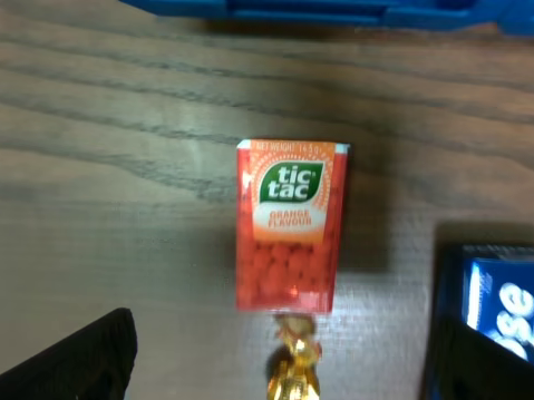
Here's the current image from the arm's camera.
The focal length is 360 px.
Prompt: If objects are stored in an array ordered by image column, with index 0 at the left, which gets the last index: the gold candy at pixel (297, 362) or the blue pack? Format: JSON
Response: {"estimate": "the blue pack"}

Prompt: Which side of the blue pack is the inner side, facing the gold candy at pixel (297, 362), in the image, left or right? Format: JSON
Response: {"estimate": "left"}

